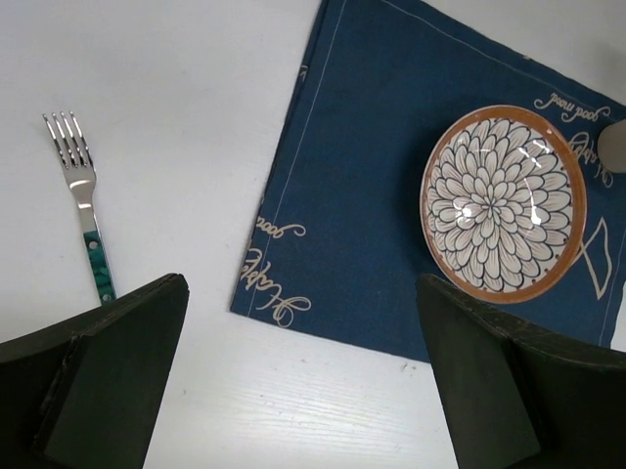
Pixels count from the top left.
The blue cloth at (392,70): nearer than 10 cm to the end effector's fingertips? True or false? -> false
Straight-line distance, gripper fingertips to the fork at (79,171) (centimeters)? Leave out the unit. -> 27
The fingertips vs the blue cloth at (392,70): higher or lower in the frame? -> lower
